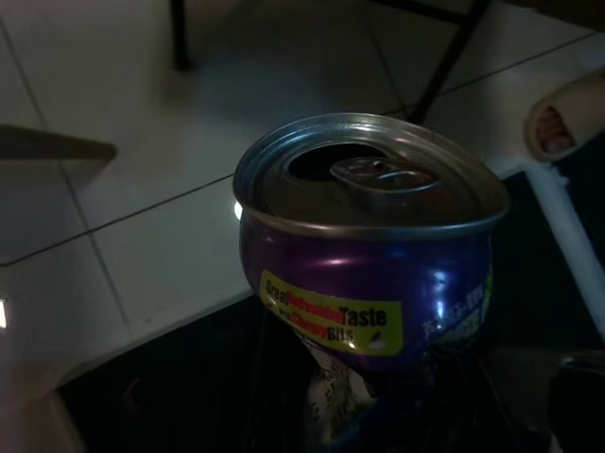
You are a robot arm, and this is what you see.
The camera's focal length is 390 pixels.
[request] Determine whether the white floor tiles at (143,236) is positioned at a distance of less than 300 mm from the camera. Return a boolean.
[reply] False
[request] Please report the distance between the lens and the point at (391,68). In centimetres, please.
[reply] Roughly 68.0 cm.
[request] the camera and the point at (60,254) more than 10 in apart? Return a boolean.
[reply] True
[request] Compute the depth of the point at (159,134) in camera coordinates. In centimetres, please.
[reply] That's 63.2 cm.
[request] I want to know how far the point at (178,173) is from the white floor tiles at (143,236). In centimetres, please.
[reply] They're about 12.1 cm apart.
